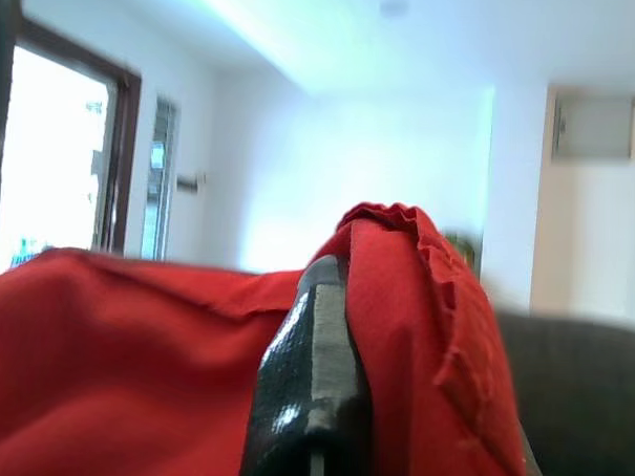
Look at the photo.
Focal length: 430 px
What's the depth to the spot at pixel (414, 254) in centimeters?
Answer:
7.3 cm
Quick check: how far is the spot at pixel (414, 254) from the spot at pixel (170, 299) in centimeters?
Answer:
7.0 cm
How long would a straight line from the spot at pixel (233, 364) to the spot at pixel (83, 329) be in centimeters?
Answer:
4.3 cm
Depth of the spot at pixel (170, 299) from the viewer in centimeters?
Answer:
11.4 cm
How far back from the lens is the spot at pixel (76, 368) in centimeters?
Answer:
10.4 cm
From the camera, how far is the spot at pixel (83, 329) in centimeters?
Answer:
10.9 cm
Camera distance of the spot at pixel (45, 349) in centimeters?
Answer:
10.6 cm
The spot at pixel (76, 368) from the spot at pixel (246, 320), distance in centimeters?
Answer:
4.3 cm
